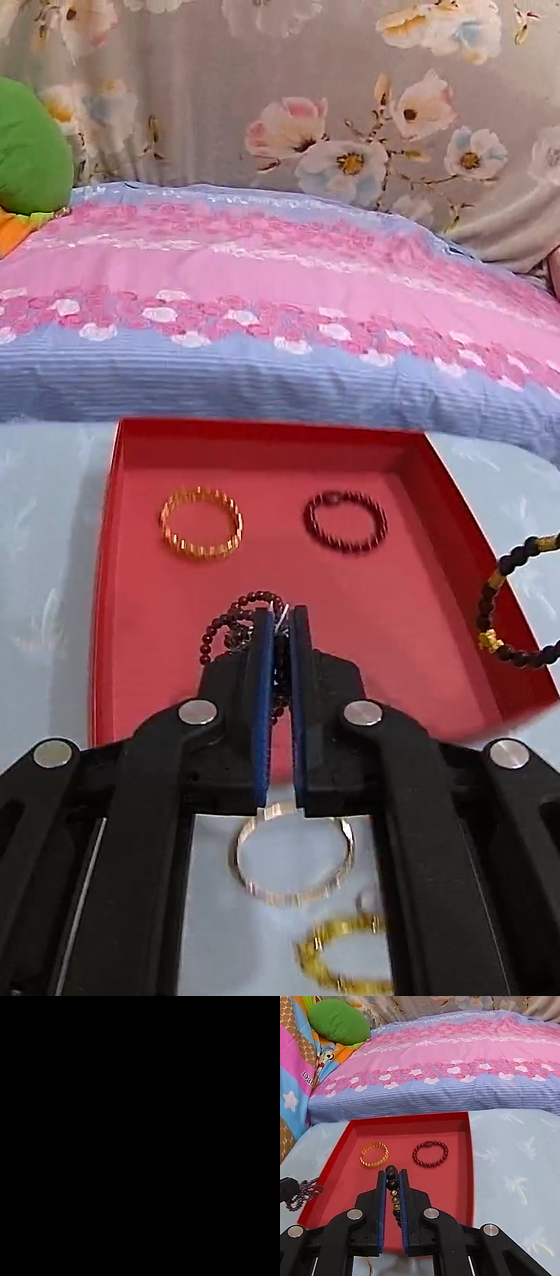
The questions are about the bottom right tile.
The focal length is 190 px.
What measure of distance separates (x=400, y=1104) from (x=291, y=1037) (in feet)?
1.495

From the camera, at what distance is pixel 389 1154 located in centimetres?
35.9

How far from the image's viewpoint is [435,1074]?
0.492m

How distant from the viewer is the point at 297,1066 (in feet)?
1.628

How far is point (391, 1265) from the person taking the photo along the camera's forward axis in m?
0.211

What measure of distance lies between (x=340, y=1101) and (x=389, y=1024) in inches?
30.68

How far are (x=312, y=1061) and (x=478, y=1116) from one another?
0.591m

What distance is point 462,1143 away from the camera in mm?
346

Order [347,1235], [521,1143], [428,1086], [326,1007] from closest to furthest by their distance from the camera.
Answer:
[347,1235]
[521,1143]
[428,1086]
[326,1007]

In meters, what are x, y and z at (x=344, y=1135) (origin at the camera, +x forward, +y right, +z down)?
(0.359, -0.148, 0.000)

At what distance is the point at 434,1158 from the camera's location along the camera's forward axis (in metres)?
0.335

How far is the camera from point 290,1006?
0.462 m

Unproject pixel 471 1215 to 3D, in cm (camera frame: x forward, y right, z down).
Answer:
(21.0, 6.4, 9.4)

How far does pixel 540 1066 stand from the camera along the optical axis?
0.443 metres

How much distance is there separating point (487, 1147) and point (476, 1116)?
0.084 m

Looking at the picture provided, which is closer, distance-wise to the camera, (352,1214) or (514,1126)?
(352,1214)

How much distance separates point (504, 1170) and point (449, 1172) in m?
0.091

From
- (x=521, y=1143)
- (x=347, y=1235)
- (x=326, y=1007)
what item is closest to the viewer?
(x=347, y=1235)

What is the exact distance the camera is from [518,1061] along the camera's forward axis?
18.92 inches

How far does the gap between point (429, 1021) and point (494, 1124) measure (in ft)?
2.747

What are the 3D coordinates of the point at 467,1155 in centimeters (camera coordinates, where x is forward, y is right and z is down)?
(32.3, 8.2, 3.4)

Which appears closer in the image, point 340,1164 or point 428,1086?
point 340,1164
